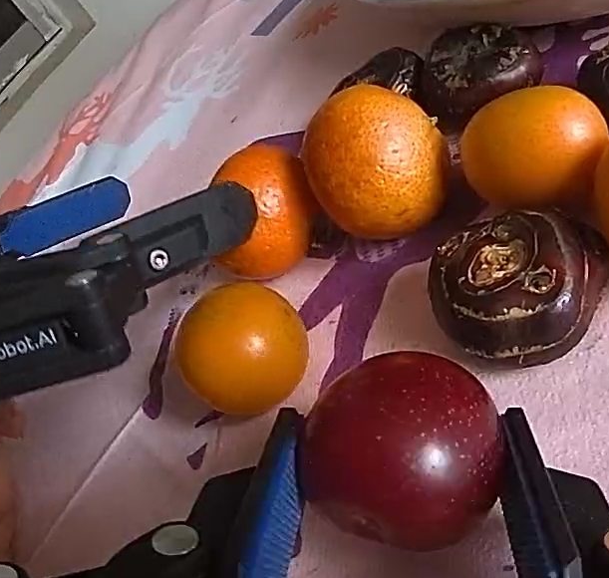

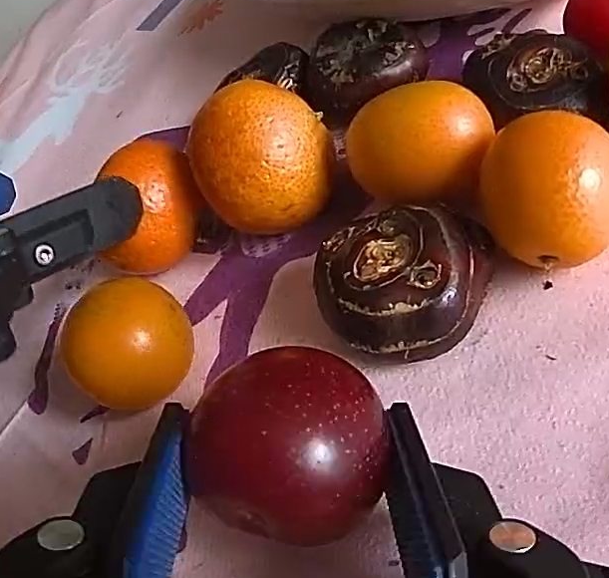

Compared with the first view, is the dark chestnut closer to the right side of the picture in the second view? no
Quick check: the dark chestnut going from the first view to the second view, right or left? left
